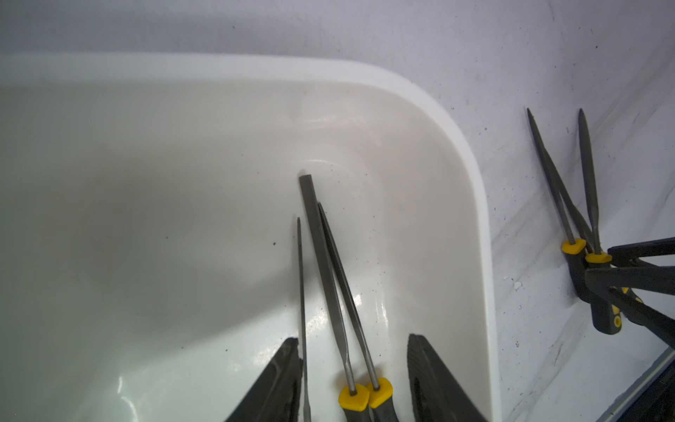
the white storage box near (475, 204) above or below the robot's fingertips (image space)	above
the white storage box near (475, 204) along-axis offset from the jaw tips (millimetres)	16
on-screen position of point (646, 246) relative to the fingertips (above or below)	above
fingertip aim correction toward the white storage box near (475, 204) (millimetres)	right by 47; up by 51
